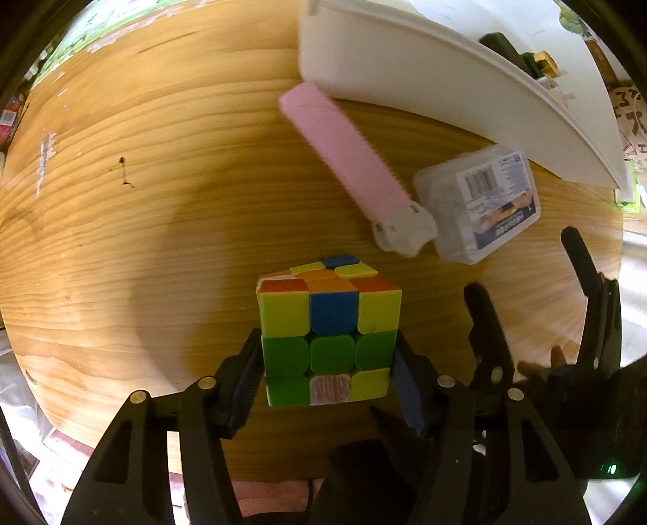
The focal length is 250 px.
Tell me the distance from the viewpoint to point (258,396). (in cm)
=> ~13.5 cm
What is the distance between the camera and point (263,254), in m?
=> ~0.117 m
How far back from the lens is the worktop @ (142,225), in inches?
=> ~4.1 in
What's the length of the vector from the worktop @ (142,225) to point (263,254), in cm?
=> ~7.0 cm
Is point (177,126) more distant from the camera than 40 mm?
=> yes
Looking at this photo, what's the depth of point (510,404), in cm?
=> ~5.4 cm
